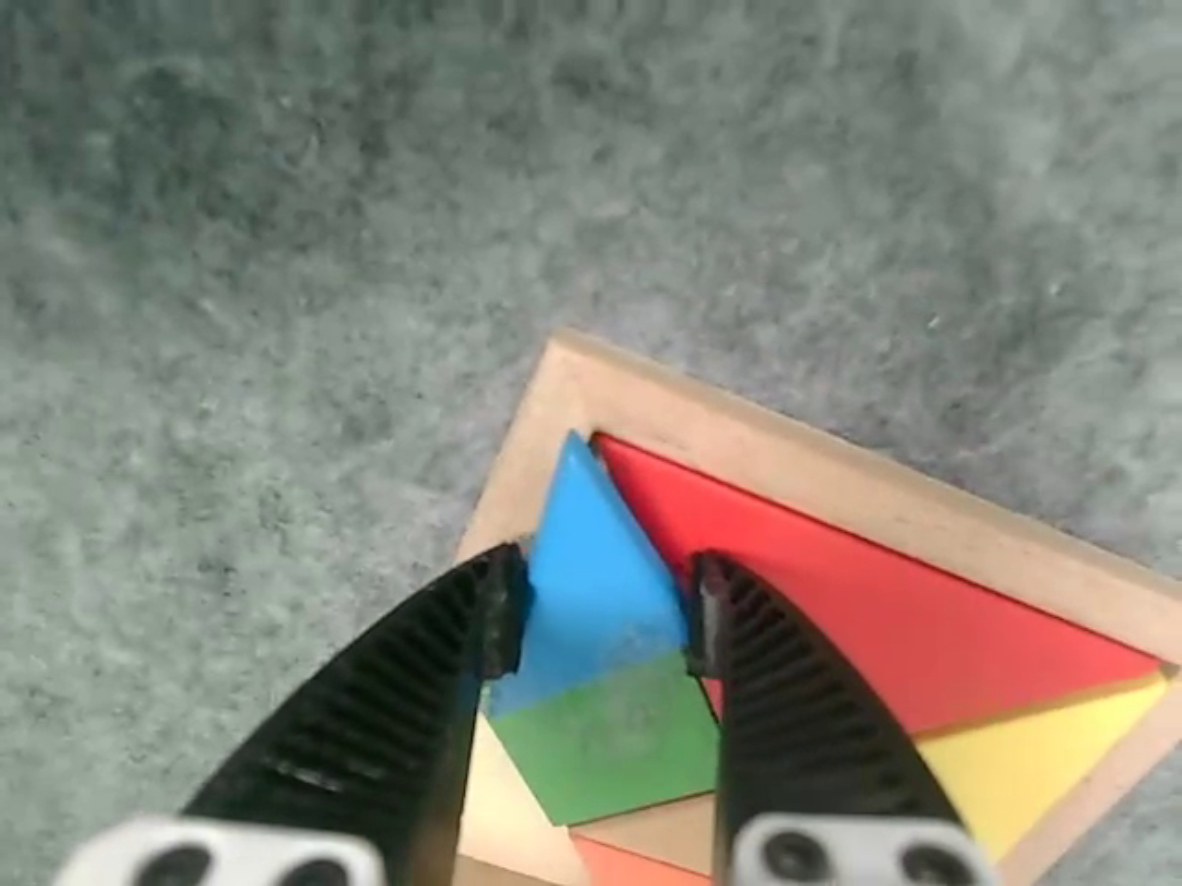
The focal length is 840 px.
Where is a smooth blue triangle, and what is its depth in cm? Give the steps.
Pixel: (604, 613)
Edges: (529, 574), (682, 618)
Span in the image = √((682 - 529)² + (618 - 574)²) = 159 px
Actual span ≈ 2.4 cm
Depth = focal length · actual span / span in the image = 840 · 2.4 / 159 = 12.7 cm
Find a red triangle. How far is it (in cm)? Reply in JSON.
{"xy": [953, 654], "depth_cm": 13.5}
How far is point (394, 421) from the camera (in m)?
0.128
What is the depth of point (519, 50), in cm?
10.5
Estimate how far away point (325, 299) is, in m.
0.120
